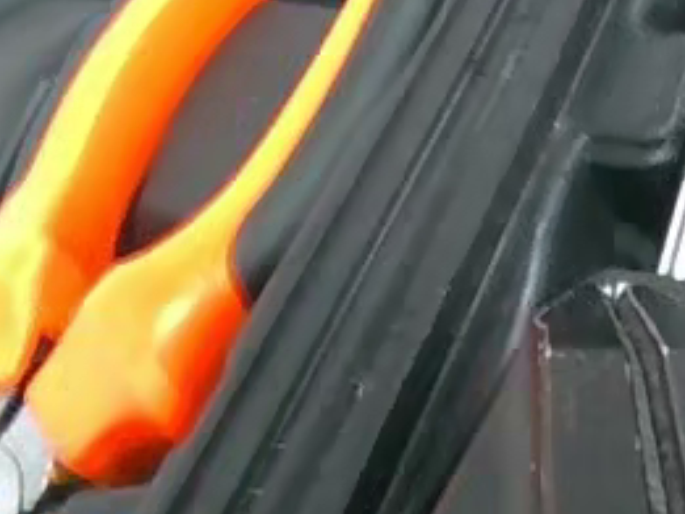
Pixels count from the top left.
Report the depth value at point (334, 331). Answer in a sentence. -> It's 10.7 centimetres away.
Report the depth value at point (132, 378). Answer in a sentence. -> It's 11.5 centimetres away.
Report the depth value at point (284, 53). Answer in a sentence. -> It's 14.8 centimetres away.
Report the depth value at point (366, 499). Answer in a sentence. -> It's 9.5 centimetres away.
